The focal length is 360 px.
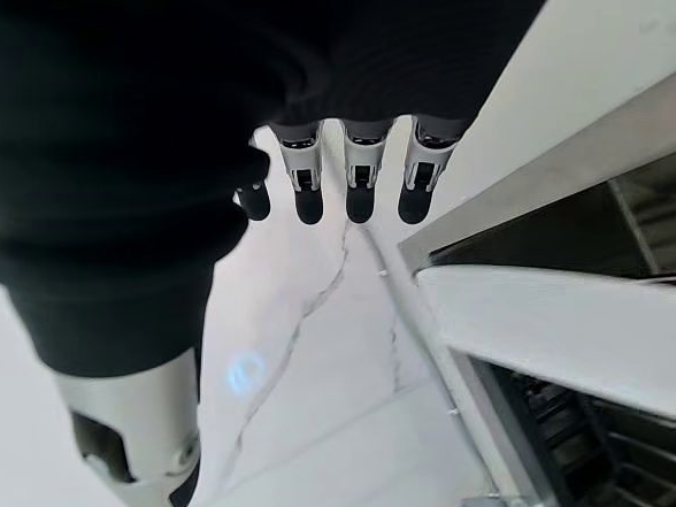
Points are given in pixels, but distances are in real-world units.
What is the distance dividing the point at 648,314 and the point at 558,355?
4.4cm

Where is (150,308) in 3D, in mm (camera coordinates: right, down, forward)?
(-31, 9, 59)

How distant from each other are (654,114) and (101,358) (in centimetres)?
21.9

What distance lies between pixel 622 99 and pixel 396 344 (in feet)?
1.429

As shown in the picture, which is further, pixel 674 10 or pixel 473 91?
pixel 674 10

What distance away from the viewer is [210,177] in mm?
58

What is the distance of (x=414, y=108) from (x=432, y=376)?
1.722ft

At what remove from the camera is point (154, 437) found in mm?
68

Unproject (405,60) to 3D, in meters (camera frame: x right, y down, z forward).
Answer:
(0.013, -0.039, 0.075)

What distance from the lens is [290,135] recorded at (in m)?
0.121

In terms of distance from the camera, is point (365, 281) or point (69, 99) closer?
point (69, 99)

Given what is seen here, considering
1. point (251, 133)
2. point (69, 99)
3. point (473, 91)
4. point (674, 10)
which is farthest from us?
point (674, 10)

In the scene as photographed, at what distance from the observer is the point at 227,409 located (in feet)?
1.623

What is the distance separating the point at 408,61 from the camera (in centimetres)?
7.6

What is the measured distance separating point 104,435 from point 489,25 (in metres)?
0.106

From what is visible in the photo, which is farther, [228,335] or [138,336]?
[228,335]

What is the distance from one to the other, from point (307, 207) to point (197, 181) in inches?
4.75

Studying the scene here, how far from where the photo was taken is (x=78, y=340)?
5.8 cm

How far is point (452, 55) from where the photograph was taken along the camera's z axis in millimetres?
78

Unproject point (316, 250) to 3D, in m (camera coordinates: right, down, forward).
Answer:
(-0.033, -0.005, 0.550)

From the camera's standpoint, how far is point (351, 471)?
511 mm

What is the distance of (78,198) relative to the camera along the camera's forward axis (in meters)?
0.049

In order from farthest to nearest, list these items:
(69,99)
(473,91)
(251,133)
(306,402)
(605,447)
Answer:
1. (306,402)
2. (605,447)
3. (473,91)
4. (251,133)
5. (69,99)
